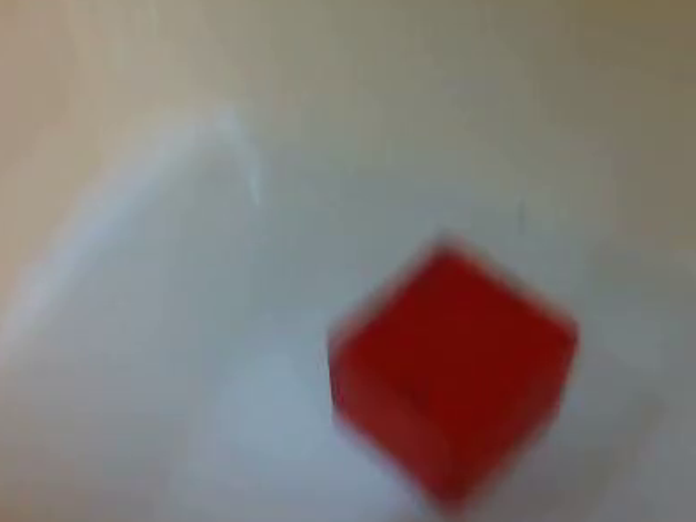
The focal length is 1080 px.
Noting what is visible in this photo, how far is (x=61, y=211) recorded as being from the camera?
0.370m

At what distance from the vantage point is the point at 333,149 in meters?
0.395

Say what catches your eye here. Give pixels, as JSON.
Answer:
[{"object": "block", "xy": [450, 370]}]

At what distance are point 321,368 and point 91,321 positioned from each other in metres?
0.078

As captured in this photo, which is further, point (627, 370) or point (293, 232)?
point (293, 232)

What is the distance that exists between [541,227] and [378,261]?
59 mm

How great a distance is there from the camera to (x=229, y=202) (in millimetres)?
388

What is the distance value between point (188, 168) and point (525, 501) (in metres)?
0.172

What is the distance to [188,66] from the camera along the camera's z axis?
38.8 cm

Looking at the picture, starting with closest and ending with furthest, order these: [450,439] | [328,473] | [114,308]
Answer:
[450,439] < [328,473] < [114,308]

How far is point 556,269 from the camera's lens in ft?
1.198

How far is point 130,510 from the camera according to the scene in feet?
1.054

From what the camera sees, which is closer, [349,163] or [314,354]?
[314,354]

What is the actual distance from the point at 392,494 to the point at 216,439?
2.26 inches

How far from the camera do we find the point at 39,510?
1.058ft

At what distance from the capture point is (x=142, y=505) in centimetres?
32.2

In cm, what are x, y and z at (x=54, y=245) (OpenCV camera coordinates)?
(-9.8, -0.5, 37.1)

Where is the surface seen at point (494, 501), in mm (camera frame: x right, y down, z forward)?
(44, 72, 318)
